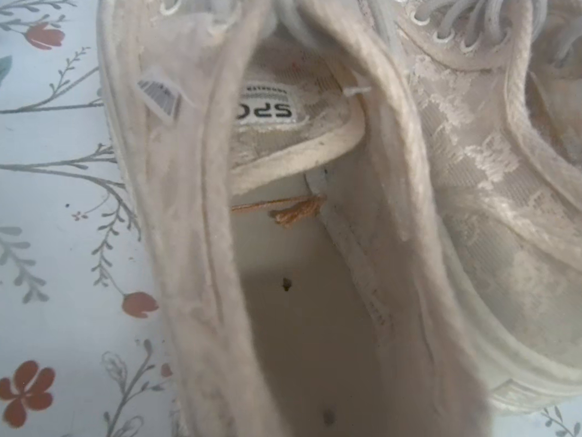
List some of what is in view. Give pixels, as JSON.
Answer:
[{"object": "beige lace-up shoe", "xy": [311, 355]}]

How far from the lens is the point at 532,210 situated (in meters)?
0.082

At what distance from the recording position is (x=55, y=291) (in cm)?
13.1

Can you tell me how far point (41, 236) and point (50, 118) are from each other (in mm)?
50

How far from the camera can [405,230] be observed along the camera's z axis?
3.37 inches

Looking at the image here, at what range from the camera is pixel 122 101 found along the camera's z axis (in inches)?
4.28

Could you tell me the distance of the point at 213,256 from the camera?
0.248 feet

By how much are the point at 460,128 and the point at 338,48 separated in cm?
4.1

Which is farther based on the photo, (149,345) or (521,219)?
(149,345)

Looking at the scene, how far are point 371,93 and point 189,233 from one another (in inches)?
1.95

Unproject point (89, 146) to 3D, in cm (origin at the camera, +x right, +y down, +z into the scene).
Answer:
(-7.9, -2.6, 15.8)

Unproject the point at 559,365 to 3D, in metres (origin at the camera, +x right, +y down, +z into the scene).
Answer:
(0.067, 0.034, 0.081)

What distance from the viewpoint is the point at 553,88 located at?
11.6 cm

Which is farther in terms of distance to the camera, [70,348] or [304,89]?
[70,348]

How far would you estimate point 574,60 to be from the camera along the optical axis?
0.371ft

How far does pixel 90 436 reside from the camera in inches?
4.39

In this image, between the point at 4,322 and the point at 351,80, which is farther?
the point at 4,322
